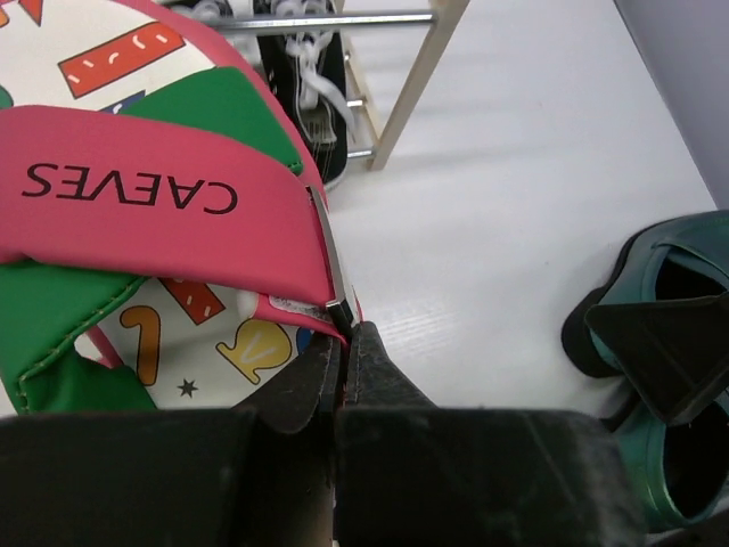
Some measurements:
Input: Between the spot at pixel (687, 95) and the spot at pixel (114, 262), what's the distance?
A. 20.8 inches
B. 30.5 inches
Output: B. 30.5 inches
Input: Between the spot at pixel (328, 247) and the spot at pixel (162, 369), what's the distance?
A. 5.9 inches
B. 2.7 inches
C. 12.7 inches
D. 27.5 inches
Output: B. 2.7 inches
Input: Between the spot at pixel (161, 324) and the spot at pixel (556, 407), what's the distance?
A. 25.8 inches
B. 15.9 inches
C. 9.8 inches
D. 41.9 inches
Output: B. 15.9 inches
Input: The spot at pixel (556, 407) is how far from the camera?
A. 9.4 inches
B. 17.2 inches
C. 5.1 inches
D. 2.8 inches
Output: B. 17.2 inches
